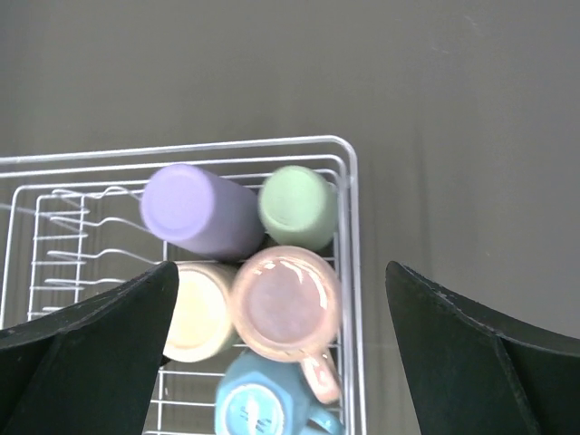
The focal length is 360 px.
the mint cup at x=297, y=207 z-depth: 278 millimeters
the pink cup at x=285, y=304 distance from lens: 258 millimeters
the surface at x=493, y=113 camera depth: 384 millimeters
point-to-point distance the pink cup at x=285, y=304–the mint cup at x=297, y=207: 74 millimeters
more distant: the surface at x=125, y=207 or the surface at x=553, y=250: the surface at x=125, y=207
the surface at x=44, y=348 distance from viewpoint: 68 millimeters
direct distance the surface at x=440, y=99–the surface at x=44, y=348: 424 millimeters
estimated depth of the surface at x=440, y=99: 395 millimeters
